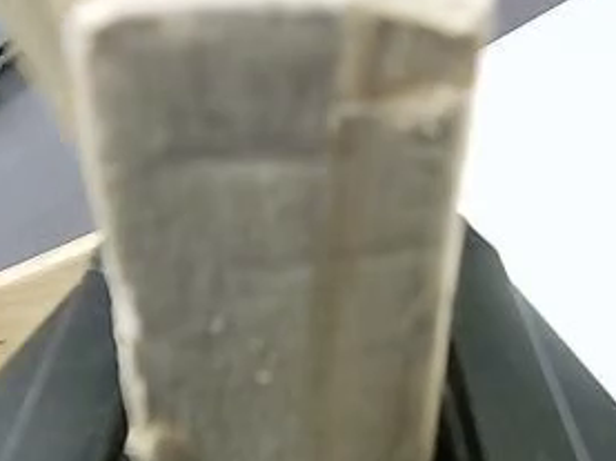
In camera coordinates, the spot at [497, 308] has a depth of 7.0 cm.
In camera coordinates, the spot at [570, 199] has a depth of 31.2 cm.
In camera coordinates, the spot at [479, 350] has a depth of 6.6 cm.
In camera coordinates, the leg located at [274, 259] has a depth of 5.4 cm.
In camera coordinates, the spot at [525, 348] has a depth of 6.7 cm.
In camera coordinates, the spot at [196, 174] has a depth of 5.1 cm.
